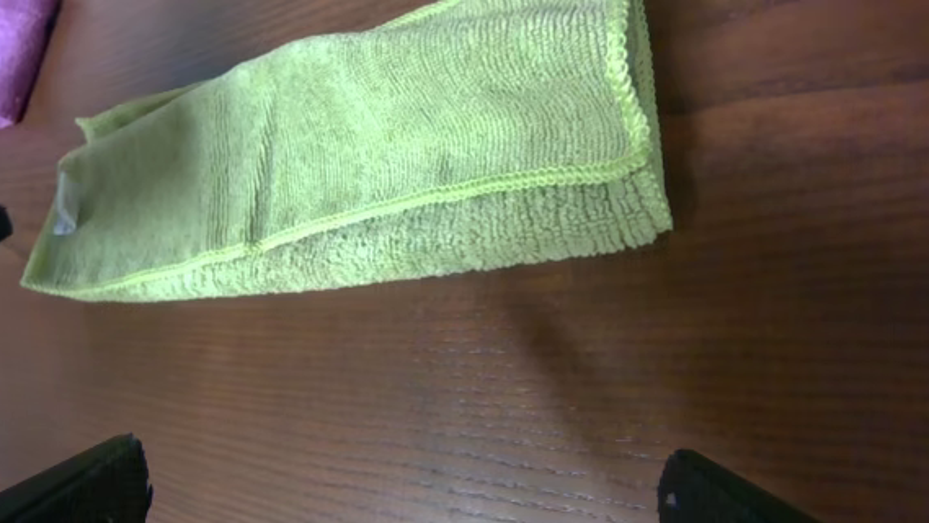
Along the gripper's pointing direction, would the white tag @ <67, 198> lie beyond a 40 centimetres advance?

no

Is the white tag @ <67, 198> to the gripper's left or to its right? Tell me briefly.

Horizontally, the white tag @ <67, 198> is offset from the gripper to the left.

